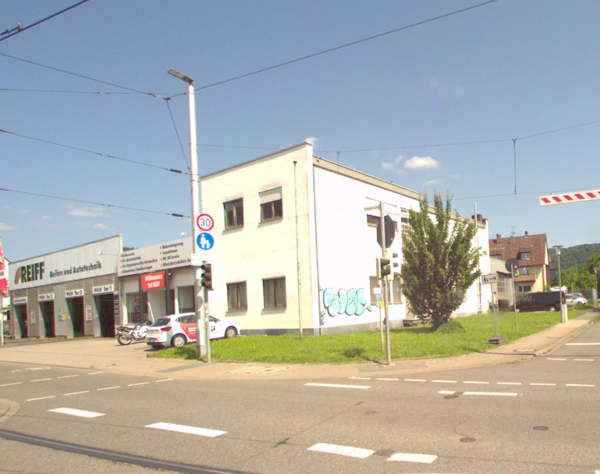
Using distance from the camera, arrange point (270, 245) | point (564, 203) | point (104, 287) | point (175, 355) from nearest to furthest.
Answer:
point (564, 203) < point (175, 355) < point (270, 245) < point (104, 287)

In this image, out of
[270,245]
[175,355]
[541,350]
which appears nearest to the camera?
[541,350]

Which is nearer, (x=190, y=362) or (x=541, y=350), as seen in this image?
(x=541, y=350)

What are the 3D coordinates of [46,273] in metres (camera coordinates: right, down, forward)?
(-19.11, 3.17, 41.94)

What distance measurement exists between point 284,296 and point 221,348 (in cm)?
569

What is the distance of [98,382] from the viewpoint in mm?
13366

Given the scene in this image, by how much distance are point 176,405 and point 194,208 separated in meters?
9.80

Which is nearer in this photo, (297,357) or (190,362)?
(297,357)

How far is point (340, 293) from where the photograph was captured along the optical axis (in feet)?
74.2

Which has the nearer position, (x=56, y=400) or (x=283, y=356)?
(x=56, y=400)

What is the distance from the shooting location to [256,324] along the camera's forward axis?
23772 millimetres

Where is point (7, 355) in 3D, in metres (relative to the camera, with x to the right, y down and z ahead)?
(-14.00, 6.04, 26.43)

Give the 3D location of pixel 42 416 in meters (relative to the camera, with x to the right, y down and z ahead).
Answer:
(-4.13, 2.99, 8.54)

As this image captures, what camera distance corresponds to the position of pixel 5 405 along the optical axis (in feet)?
33.5

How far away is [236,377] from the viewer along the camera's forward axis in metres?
12.2

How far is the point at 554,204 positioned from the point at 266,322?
15517 millimetres

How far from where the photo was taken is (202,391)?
33.5 feet

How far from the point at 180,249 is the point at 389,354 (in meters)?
18.6

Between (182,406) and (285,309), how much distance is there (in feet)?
46.0

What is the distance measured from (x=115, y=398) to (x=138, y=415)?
250 cm

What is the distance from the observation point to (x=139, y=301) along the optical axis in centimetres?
3334

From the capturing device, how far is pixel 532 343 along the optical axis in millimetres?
14309

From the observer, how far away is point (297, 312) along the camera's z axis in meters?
21.8
